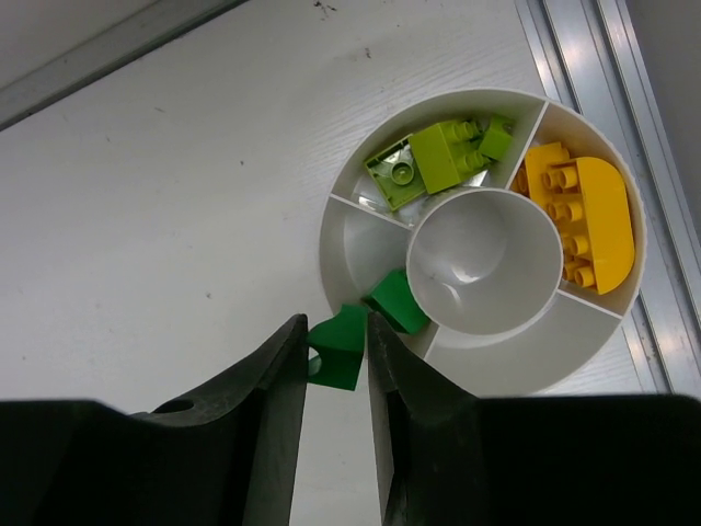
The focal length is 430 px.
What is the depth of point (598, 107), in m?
0.280
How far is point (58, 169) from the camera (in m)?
0.320
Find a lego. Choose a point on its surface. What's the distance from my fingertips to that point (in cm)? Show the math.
Where the fingertips would meet: pixel (337, 322), depth ~ 14.9 cm
Lego: pixel (390, 298), depth ~ 22.9 cm
Ahead = object depth - fingertip depth = 22.9 - 14.9 = 8.0 cm
Right of the fingertips ~ 2.5 cm
Down from the fingertips ~ -0.2 cm
Total distance = sqrt(ahead**2 + right**2 + down**2) = sqrt(8.0**2 + 2.5**2 + (-0.2)**2) = 8.4 cm
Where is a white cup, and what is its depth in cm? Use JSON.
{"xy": [485, 249], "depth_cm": 26.3}
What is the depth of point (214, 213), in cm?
31.1
